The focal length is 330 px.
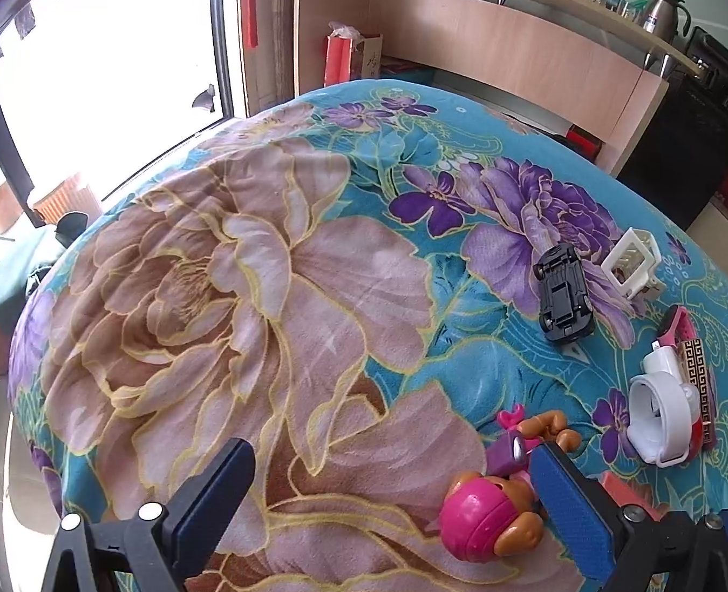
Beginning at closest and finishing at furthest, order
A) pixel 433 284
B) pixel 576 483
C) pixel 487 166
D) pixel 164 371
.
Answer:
pixel 576 483, pixel 164 371, pixel 433 284, pixel 487 166

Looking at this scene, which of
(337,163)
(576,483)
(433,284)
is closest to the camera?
(576,483)

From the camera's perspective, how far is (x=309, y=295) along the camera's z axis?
18.0cm

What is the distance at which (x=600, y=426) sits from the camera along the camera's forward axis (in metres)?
0.141

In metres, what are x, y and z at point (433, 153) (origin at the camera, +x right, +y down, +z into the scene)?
(0.061, -0.133, 0.281)

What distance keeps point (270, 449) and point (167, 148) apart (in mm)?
1607

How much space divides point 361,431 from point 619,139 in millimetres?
1183

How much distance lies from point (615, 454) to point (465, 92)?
168.0cm

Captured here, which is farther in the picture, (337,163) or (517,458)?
(337,163)

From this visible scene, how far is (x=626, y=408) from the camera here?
150 millimetres

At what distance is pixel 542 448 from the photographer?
9.0cm

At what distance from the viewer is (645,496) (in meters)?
0.115

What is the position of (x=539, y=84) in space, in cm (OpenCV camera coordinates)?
(66.3, -88.1, 99.3)

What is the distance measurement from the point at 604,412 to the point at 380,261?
0.164 metres

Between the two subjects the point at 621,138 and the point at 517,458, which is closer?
the point at 517,458

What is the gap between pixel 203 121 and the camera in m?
1.351

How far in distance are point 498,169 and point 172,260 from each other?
0.280 metres

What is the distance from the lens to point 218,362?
6.16 inches

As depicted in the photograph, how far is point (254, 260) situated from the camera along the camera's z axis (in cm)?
19.2

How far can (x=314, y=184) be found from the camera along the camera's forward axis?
229mm

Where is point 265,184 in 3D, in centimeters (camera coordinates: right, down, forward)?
(-7.2, -8.2, 22.5)

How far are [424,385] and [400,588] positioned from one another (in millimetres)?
97
